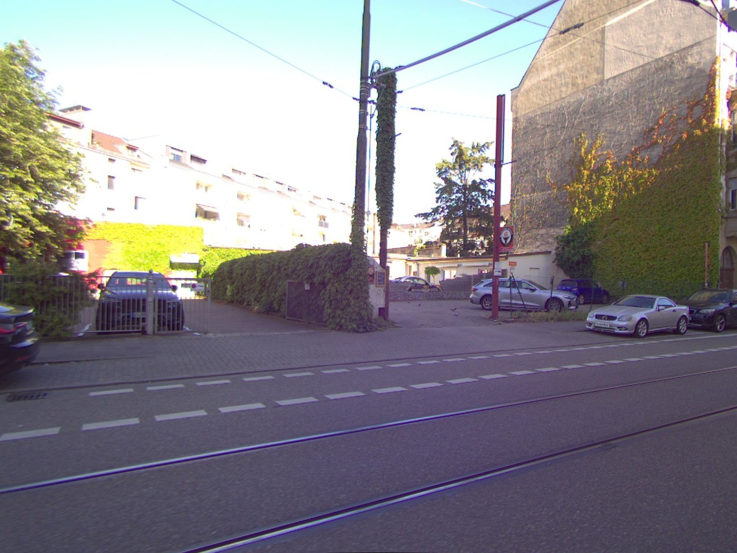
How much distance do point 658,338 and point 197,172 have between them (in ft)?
177

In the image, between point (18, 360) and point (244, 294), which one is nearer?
point (18, 360)

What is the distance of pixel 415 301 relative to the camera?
23.2 meters

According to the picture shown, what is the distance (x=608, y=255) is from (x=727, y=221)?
6405 millimetres

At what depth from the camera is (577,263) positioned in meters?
30.6

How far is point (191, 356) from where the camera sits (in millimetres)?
8786

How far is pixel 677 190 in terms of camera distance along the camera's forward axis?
25422 millimetres

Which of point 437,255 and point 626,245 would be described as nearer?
point 626,245

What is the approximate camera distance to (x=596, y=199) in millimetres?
29746

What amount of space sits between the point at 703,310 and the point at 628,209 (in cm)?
1320

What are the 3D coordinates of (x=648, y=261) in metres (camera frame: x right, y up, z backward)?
(16.78, 0.90, -26.67)

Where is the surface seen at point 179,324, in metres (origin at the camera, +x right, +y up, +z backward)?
(-4.62, -1.12, -11.23)

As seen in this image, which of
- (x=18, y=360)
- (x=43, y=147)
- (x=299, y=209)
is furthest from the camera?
(x=299, y=209)

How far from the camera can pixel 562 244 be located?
32.2 m

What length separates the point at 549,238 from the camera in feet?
109

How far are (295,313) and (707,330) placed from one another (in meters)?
14.7

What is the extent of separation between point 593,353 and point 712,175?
20.8m

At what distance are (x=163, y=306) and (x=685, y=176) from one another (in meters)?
27.4

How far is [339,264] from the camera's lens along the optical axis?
42.6 feet

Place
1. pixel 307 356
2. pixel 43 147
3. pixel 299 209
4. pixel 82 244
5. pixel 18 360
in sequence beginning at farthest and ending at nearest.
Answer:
pixel 299 209
pixel 82 244
pixel 43 147
pixel 307 356
pixel 18 360

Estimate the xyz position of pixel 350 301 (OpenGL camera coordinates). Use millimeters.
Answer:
(-508, -681, -12794)

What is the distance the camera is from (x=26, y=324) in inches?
280

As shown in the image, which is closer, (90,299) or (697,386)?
(697,386)
